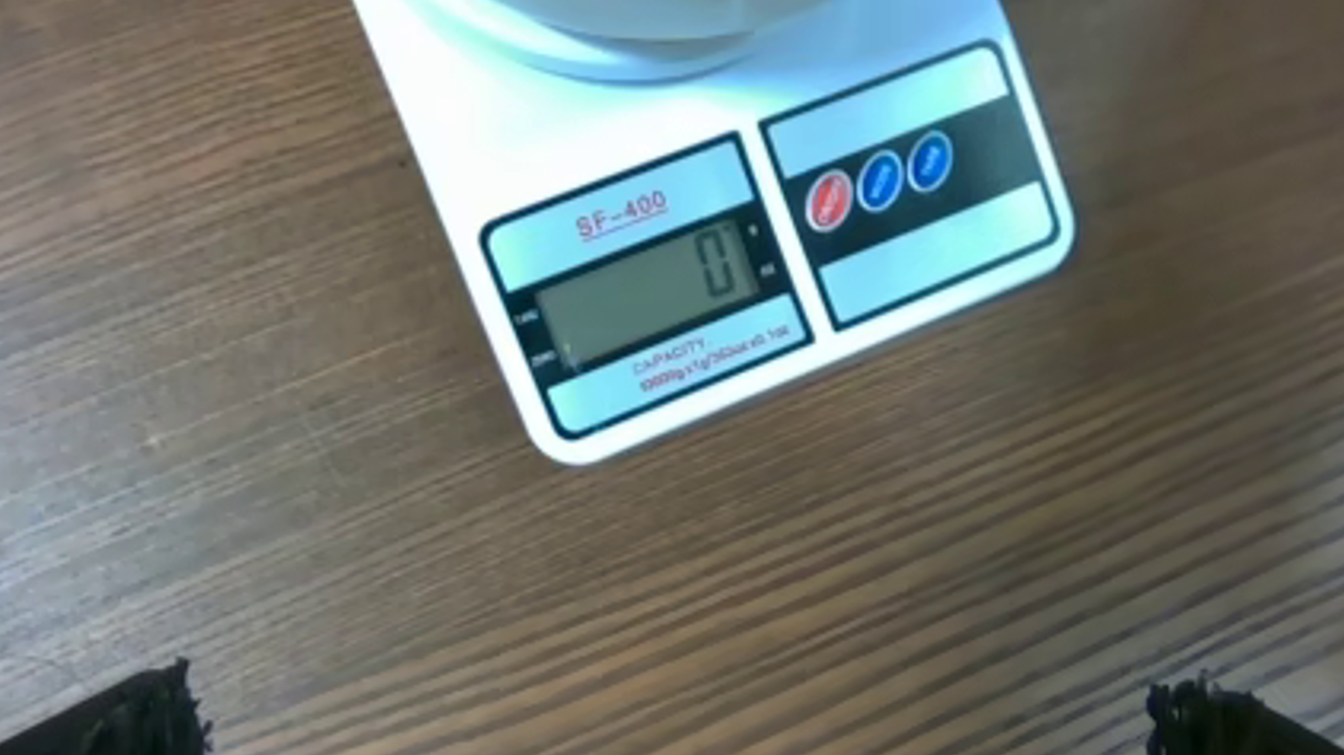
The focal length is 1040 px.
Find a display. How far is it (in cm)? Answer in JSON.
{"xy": [664, 285], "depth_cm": 25.0}
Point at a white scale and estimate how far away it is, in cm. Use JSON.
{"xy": [721, 221], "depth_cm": 25.2}
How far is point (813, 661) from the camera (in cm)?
26.9
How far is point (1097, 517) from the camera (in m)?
0.284
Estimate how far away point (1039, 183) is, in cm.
26.8
